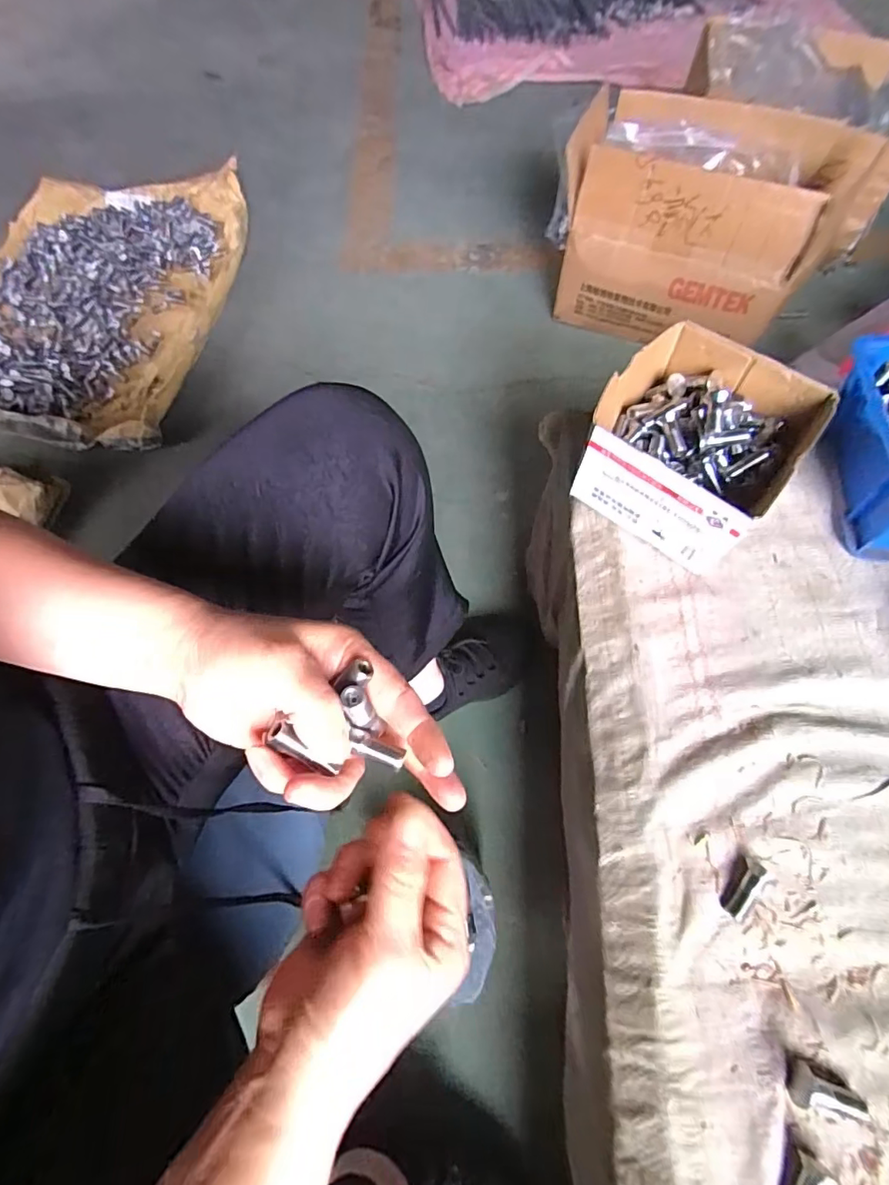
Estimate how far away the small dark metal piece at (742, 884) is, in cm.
32.1
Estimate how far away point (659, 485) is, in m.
0.385
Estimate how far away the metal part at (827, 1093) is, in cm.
27.9
